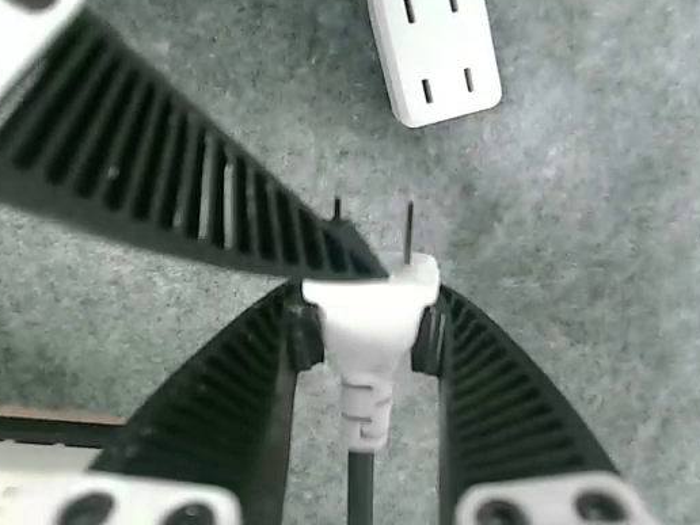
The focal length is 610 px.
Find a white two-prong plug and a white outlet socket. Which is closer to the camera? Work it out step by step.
White two-prong plug: at (365, 350), depth ≈ 11.3 cm
White outlet socket: at (432, 25), depth ≈ 16.4 cm
Compare the depths: 11.3 < 16.4
Closer: white two-prong plug
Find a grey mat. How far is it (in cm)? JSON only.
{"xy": [662, 37], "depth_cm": 19.1}
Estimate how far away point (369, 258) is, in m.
0.10
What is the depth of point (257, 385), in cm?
9.6
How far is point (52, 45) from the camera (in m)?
0.06
